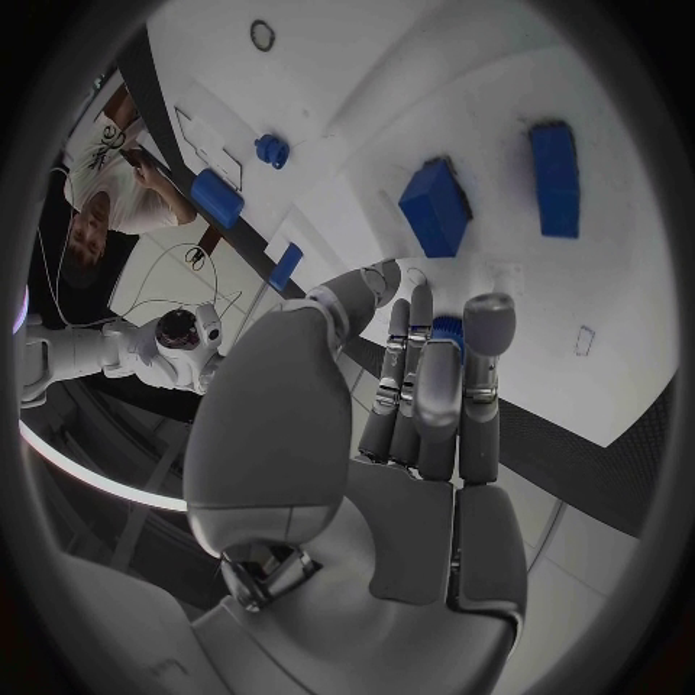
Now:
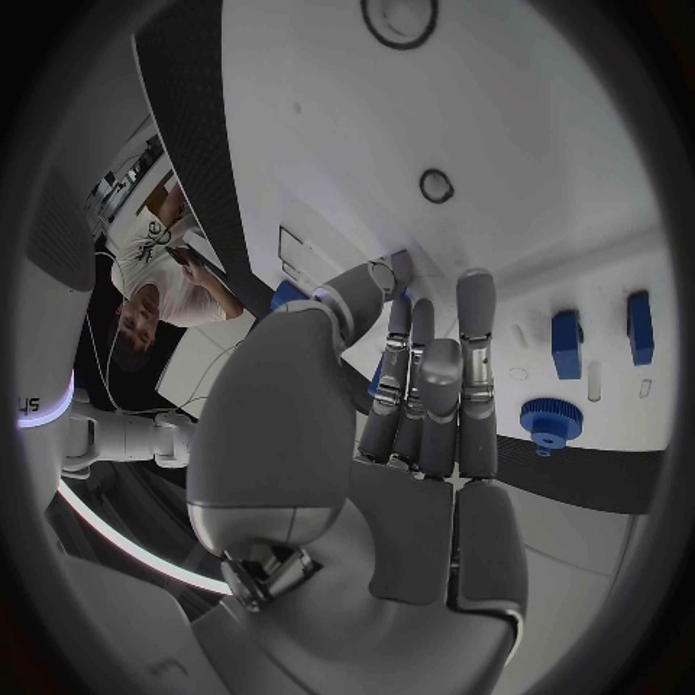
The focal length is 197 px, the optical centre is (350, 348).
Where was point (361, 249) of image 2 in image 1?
[245, 122]
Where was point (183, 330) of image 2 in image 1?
[134, 239]
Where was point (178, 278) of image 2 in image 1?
[130, 182]
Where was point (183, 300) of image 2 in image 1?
[133, 205]
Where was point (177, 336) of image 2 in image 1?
[128, 246]
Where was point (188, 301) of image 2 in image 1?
[139, 206]
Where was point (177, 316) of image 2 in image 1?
[127, 223]
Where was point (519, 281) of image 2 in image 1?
[375, 128]
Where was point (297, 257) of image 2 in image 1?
[198, 136]
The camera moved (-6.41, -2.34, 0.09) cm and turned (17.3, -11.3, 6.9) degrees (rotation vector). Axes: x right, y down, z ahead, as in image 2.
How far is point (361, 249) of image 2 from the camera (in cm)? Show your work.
Match in image 1: (245, 122)
Lens distortion: too large to triangulate
Depth by eye ≈ 12.2 cm
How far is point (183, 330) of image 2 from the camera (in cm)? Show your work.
Match in image 1: (134, 239)
Lens distortion: too large to triangulate
Depth by eye ≈ 103.1 cm
